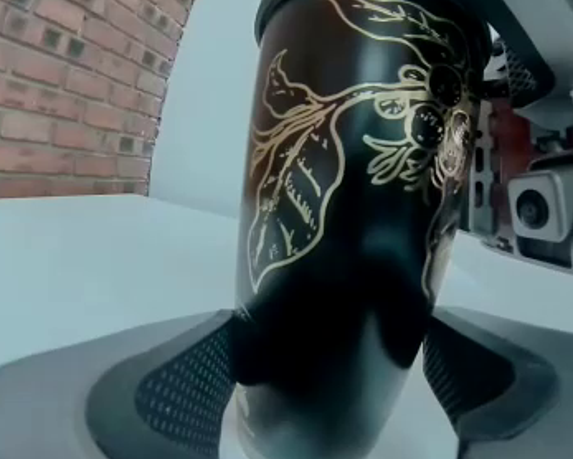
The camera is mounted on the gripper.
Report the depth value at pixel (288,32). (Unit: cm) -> About 6.7 cm.
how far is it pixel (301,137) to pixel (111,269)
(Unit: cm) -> About 27.5 cm.
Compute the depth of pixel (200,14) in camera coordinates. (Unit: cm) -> About 59.3 cm.
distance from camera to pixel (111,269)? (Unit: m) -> About 0.252 m.
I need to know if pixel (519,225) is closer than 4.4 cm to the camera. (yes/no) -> No.
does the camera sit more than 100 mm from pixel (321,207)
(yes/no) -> No.
